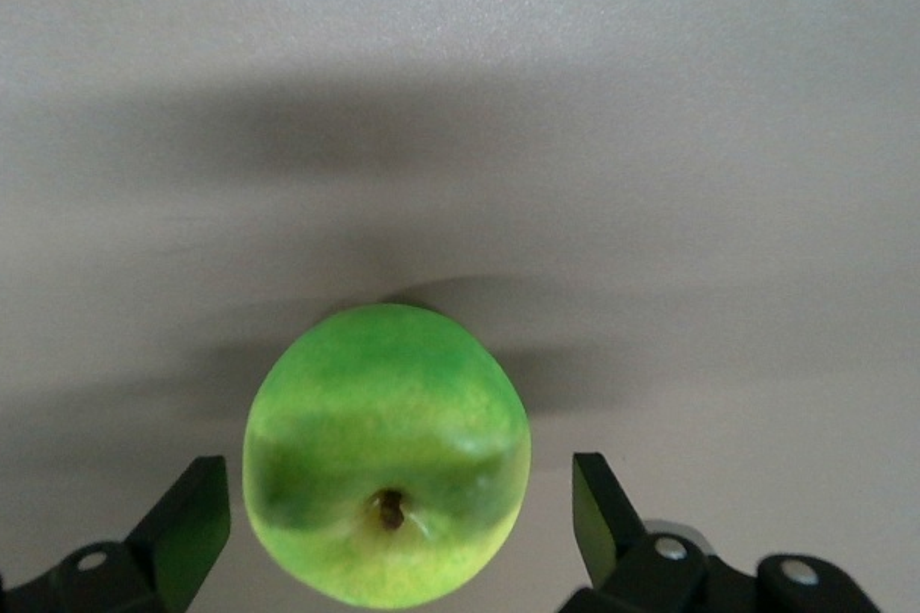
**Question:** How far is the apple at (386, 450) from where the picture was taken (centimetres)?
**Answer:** Along the camera's viewing axis, the apple at (386, 450) is 14.3 centimeters out.

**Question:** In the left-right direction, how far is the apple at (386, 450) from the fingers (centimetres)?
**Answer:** The TCP must translate sideways to align with the apple at (386, 450), by 0.2 centimeters to the left.

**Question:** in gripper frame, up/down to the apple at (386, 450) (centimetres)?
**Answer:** The up/down offset of the apple at (386, 450) from the tool axis, in the gripper's own frame, is 1.4 centimeters up.

